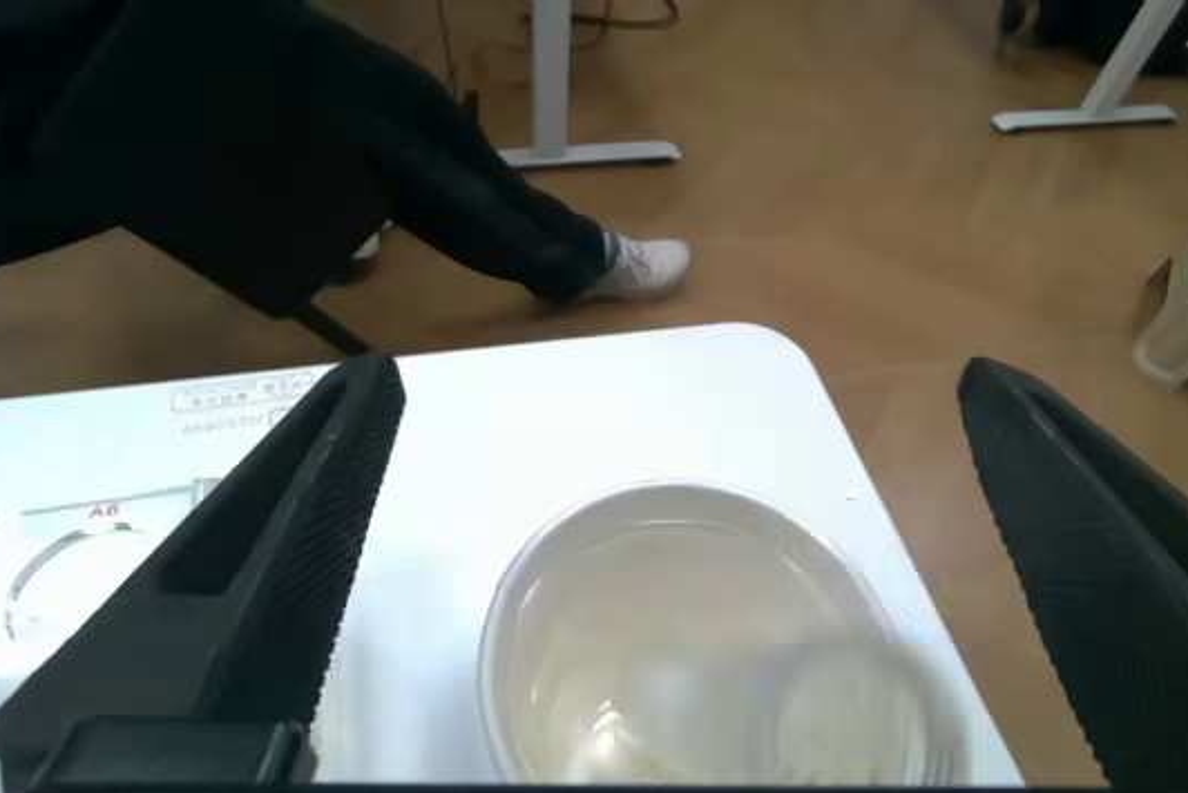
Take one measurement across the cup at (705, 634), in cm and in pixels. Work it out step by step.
True size ≈ 7.5 cm
Edges: (483, 633), (894, 636)
Size in the image = √((894 − 483)² + (636 − 633)²) = 411 px
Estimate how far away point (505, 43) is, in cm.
194.9
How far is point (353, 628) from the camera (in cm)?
21.8
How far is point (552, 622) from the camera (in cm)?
13.6
